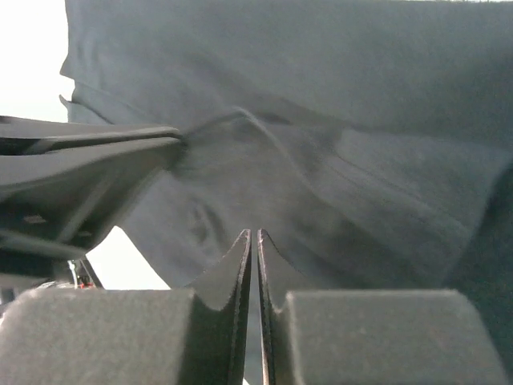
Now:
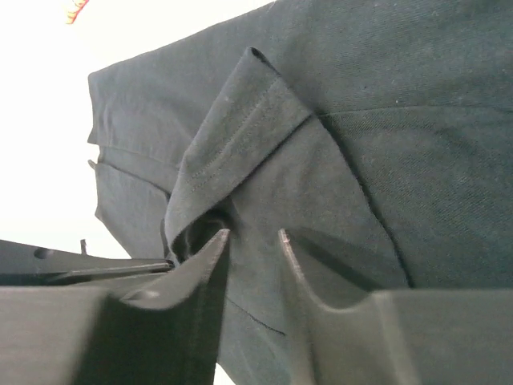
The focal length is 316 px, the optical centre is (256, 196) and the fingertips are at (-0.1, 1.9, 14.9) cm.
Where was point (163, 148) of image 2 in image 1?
[187, 122]
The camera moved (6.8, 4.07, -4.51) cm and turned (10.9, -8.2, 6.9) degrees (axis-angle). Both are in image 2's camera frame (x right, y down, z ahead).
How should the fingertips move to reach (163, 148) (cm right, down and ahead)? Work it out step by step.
Match in image 1: (187, 122)
Lens distortion: small
Without the rotation = (187, 122) rotated by (-10.9, 8.2, -6.9) degrees = (230, 190)
Parallax in x = 230 − 163 = 67 px
Pixels from centre = 230 − 256 = -26 px
Depth = (focal length × move right − pixels from centre × move ahead) / parallax = (316 × 6.8 − (-26) × (-4.51)) / 67 = (2148.8 − 117.26) / 67 = 2031.54 / 67 = 30.3 cm
Right of the camera = (x − centre x) × depth / focal length = (163 − 256) × 30.3 / 316 = -8.9 cm
Down from the camera = (y − centre y) × depth / focal length = (148 − 196) × 30.3 / 316 = -4.6 cm
From the fingertips = (right, down, depth) − fingertips = (-8.9, -4.6, 30.3) − (-0.1, 1.9, 14.9) = (-8.8, -6.5, 15.4) cm
Between the fingers? no
